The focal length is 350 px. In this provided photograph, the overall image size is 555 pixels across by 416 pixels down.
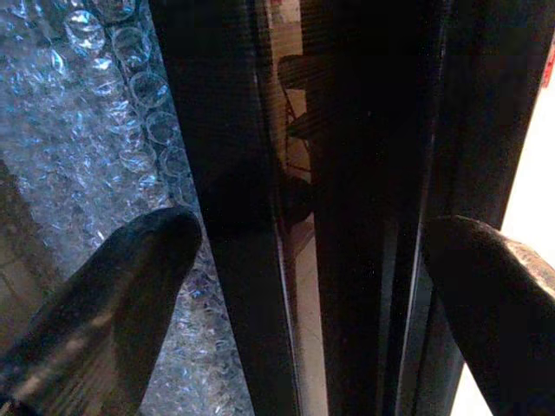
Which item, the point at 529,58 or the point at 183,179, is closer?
the point at 529,58

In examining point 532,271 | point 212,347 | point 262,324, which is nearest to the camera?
point 532,271

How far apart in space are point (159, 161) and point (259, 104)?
42 mm

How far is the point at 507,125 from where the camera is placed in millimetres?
91

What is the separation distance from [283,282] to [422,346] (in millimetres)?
69

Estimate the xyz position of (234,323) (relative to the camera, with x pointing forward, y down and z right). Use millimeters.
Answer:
(113, 38, -14)

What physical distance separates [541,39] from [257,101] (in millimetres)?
66

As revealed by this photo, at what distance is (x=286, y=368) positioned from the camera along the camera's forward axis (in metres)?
0.119

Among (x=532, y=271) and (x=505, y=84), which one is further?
(x=505, y=84)

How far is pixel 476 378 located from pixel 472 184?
0.050m

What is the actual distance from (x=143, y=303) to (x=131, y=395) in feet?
0.052

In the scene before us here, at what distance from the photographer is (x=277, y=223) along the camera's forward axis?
9.0cm

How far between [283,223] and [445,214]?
0.051m

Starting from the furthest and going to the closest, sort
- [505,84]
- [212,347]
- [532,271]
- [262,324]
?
[212,347] → [262,324] → [505,84] → [532,271]

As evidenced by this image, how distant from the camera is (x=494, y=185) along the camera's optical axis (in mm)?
96

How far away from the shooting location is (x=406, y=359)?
136mm

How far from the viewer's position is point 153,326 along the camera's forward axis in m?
0.070

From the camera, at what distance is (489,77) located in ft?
0.283

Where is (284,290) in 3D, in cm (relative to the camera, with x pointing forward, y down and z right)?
(10.1, 2.5, 0.2)

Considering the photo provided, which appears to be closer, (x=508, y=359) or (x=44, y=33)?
(x=508, y=359)

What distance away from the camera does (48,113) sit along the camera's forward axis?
0.106 metres

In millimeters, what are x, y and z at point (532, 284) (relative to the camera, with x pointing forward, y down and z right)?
(62, 14, 45)

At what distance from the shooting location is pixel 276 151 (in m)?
0.082
